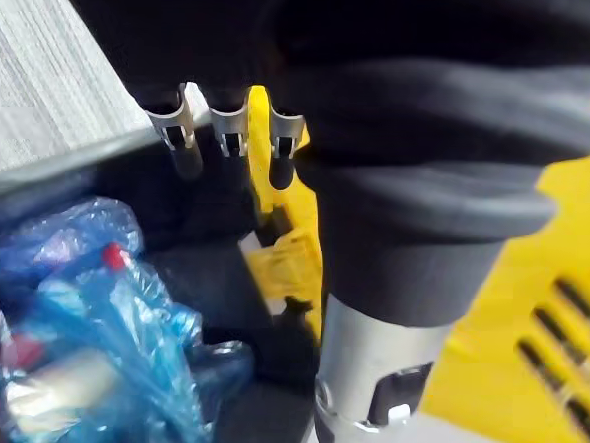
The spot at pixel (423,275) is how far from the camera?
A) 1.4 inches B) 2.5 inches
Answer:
B
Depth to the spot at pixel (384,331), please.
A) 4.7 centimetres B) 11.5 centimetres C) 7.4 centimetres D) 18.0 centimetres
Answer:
C
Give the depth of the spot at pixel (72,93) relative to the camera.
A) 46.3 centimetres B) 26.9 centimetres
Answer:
A
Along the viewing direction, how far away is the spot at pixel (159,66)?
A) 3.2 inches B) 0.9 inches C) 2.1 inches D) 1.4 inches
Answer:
A
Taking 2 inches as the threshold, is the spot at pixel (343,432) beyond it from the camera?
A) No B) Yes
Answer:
B
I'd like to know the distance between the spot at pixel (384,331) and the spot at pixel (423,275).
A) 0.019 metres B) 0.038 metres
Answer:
A
